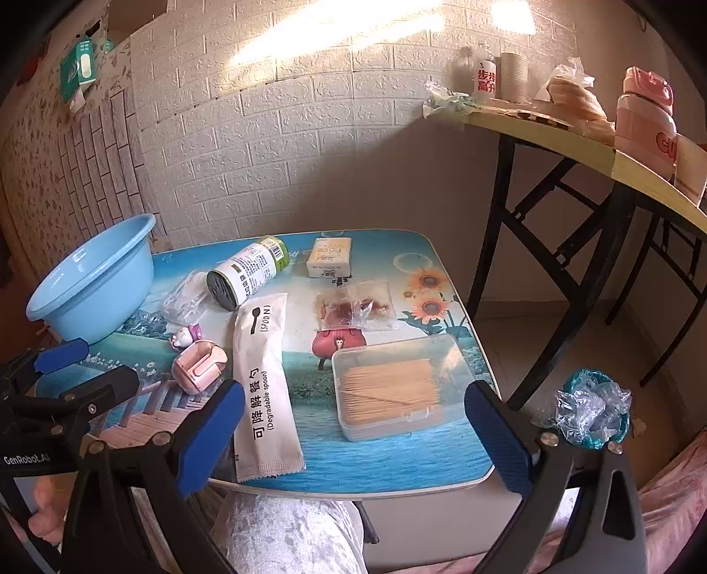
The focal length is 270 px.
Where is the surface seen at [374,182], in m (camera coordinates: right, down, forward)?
(0.054, -0.333, 0.691)

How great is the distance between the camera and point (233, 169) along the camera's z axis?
659mm

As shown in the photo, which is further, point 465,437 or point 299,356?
point 299,356

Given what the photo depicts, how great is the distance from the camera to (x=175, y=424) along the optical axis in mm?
165

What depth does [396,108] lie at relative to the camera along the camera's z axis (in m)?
0.553

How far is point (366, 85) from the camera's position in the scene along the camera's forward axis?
0.514 meters

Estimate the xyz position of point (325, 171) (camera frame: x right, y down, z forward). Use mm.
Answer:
(-78, -361, 672)

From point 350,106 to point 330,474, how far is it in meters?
0.732

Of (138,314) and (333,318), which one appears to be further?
(138,314)

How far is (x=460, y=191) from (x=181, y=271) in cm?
71.7

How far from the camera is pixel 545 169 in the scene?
1.848 ft

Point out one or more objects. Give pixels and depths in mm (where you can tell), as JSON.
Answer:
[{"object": "toothpick box", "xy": [397, 389], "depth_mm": 180}, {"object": "empty light-blue basin", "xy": [95, 282]}, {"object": "plastic bag", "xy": [592, 405]}, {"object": "soap box", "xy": [330, 257], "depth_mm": 305}, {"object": "yellow folding table", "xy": [552, 128], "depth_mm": 167}, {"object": "snack bag", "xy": [353, 309], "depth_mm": 249}]

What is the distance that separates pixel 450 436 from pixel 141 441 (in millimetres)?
239

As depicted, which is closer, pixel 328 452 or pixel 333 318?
pixel 328 452

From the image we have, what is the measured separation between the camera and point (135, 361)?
0.213 meters

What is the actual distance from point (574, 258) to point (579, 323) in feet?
0.404

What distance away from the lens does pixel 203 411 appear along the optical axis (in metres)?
0.081

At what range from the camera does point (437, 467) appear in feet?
0.466
